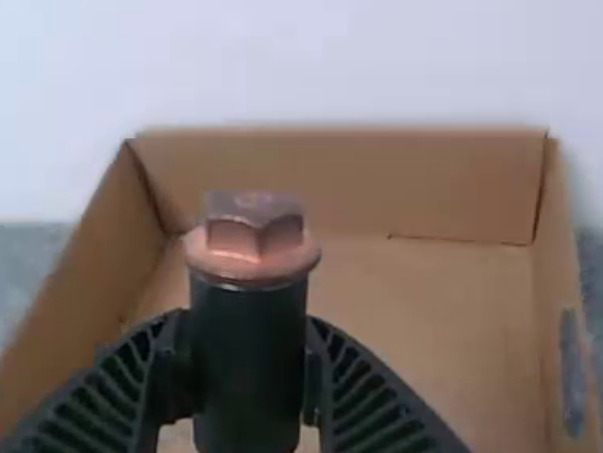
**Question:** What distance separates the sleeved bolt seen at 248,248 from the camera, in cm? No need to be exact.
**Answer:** About 11 centimeters.

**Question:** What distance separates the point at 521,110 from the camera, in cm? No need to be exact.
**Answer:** About 33 centimeters.

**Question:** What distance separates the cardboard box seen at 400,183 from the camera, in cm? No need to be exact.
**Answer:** About 35 centimeters.

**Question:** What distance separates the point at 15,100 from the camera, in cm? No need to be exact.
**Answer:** About 37 centimeters.

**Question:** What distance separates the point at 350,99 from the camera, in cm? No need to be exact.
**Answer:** About 34 centimeters.

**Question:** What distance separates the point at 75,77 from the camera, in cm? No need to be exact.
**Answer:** About 35 centimeters.

